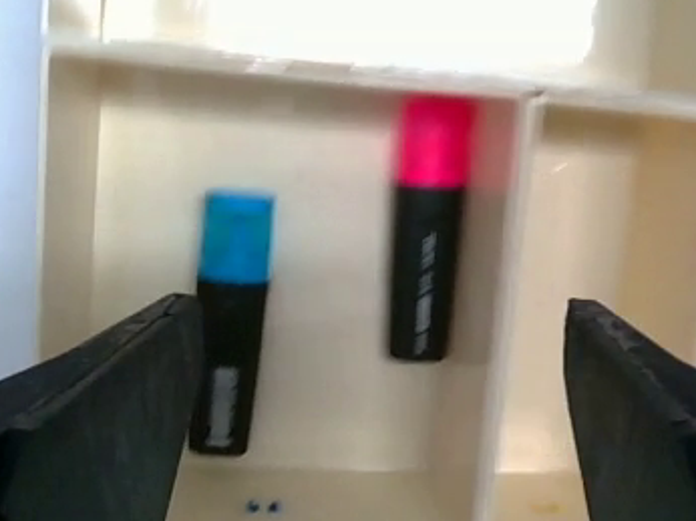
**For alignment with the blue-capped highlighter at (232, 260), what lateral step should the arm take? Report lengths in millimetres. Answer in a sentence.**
The left/right gap between the gripper fingers and the blue-capped highlighter at (232, 260) measures 60 millimetres left.

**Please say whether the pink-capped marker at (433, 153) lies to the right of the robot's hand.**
Yes

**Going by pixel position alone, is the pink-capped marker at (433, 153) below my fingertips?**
No.

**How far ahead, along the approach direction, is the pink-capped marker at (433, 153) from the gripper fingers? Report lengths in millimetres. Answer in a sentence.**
For the fingertips to be even with the pink-capped marker at (433, 153), the arm must advance 133 millimetres.

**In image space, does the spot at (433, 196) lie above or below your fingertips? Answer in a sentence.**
The spot at (433, 196) appears above the fingertips in the photo.

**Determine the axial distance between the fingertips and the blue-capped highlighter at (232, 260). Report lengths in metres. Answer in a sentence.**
The axial distance from the jaws to the blue-capped highlighter at (232, 260) is 0.09 metres.

